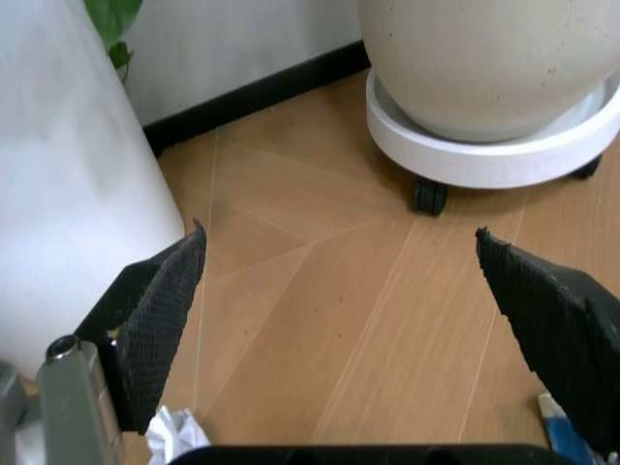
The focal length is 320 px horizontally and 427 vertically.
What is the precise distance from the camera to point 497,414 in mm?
345

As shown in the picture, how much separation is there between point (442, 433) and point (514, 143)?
1.002 feet

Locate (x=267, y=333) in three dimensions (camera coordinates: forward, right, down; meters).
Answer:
(0.468, -0.058, 0.111)

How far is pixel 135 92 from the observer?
0.795 meters

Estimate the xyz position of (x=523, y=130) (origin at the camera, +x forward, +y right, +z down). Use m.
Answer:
(0.416, 0.292, -0.106)

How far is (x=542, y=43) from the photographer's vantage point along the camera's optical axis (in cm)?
33.8

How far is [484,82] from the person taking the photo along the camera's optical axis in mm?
380

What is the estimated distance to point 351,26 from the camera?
799mm

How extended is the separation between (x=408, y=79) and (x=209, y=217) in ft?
1.398

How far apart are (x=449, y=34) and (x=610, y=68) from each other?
0.205 metres

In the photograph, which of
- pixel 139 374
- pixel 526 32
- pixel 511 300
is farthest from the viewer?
pixel 526 32

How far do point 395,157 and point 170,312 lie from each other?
0.470 m

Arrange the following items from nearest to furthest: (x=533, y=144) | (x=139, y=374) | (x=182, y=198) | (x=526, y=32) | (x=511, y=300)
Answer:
(x=139, y=374) < (x=511, y=300) < (x=526, y=32) < (x=533, y=144) < (x=182, y=198)

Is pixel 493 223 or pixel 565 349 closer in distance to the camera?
pixel 565 349

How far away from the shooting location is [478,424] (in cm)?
34.4

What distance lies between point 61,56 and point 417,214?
0.527m

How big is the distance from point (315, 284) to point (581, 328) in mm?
429

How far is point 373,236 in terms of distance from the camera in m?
0.523

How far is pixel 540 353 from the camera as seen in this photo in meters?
0.090

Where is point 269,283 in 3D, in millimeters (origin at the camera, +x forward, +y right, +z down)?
(518, -61, 60)

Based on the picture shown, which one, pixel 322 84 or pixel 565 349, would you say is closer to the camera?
pixel 565 349

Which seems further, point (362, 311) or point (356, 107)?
point (356, 107)

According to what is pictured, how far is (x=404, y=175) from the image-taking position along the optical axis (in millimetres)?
585
